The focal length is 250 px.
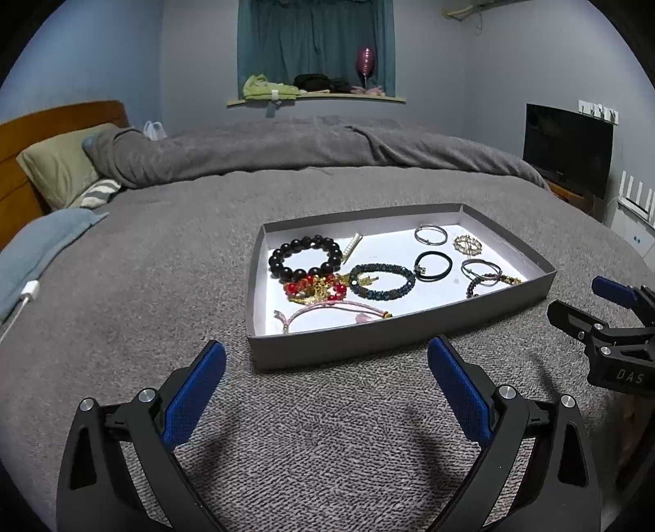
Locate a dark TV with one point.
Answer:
(569, 147)

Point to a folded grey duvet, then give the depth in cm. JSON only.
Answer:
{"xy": [287, 147], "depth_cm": 69.4}

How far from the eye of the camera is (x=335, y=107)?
1.932 meters

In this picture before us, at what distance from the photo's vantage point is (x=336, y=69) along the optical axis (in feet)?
7.037

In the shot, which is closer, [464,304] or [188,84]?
[464,304]

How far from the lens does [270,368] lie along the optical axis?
161 mm

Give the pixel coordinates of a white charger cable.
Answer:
[29,293]

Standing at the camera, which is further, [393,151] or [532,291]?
[393,151]

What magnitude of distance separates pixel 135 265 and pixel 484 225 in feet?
1.624

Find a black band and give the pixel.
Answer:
(433,266)

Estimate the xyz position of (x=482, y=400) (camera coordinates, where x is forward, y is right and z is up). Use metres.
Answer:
(0.063, 0.051, -0.042)

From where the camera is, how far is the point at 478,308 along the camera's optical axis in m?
0.167

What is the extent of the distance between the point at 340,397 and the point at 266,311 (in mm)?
105

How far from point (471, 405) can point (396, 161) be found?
2.486ft

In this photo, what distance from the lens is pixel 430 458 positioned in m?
0.099

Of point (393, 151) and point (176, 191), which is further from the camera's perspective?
point (393, 151)

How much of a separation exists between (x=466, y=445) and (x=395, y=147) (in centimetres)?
77.3

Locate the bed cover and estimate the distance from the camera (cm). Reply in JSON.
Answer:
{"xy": [123, 287], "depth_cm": 24.5}

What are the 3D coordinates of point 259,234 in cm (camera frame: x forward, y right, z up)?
(27.9, -7.7, 4.2)

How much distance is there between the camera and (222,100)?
67.79 inches

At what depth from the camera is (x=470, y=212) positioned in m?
0.320

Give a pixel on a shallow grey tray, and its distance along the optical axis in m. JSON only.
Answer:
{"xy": [369, 340], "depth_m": 0.159}

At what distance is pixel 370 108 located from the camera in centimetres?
196.4
